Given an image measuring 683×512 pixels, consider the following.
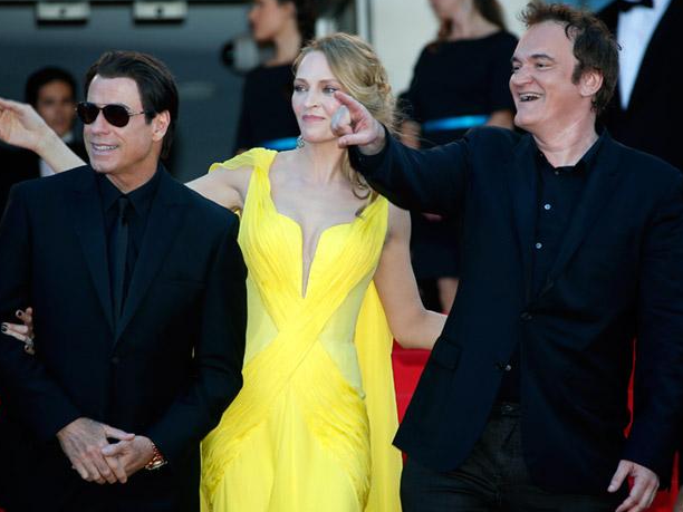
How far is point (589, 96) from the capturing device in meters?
9.28

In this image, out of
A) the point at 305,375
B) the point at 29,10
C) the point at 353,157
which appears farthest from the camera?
the point at 29,10

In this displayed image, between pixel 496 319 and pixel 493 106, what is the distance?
519 cm

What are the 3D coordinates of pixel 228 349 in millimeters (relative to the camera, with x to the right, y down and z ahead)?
(-340, 282, 8873)

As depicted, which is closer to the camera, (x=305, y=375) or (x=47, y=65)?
(x=305, y=375)

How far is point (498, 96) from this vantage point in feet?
45.3

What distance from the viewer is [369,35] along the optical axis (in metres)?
18.1

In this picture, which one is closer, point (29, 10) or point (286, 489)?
point (286, 489)

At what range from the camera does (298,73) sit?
10469 millimetres

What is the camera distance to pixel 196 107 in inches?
837

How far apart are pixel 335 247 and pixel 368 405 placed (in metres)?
0.65

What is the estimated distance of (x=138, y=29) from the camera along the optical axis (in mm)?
20544

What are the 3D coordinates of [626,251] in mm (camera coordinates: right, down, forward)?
(843, -13, 8730)

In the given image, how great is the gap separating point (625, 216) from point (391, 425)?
1859 mm

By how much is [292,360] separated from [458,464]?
1257 mm

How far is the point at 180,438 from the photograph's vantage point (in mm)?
8560

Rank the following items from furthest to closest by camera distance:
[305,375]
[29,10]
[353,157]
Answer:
[29,10], [305,375], [353,157]

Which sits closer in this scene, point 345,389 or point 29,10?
point 345,389

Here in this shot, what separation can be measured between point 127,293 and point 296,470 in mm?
1251

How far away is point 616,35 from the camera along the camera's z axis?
14.6m

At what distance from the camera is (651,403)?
863cm

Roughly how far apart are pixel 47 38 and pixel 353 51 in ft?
34.0

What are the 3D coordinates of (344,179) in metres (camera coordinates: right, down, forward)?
(0.01, -0.27, 10.53)
